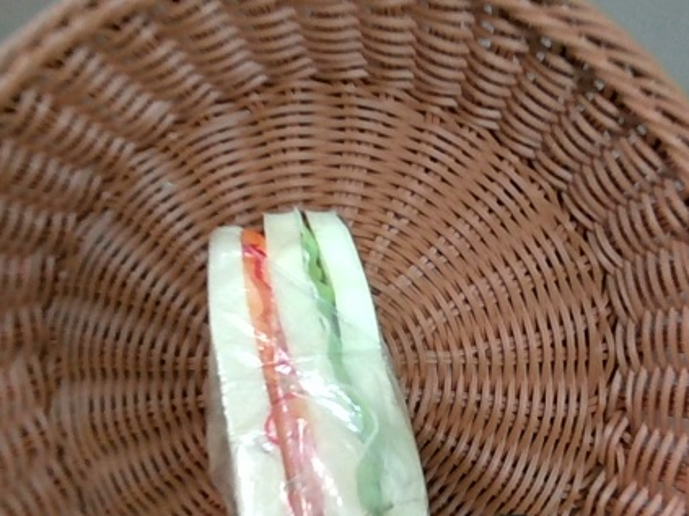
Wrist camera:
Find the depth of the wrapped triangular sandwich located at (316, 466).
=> approx. 158mm
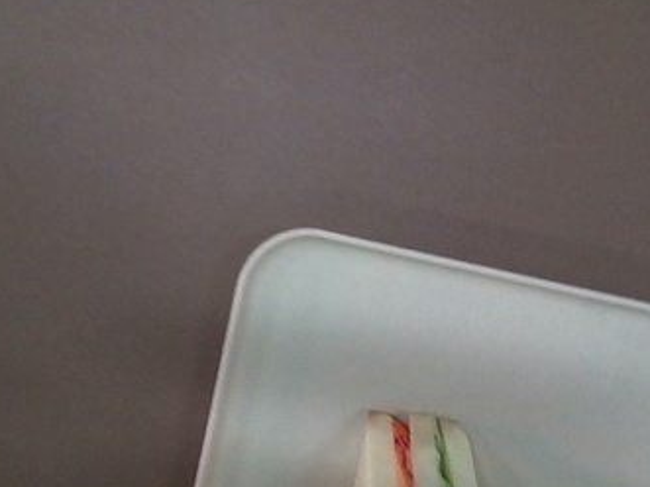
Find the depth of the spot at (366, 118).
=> approx. 359mm
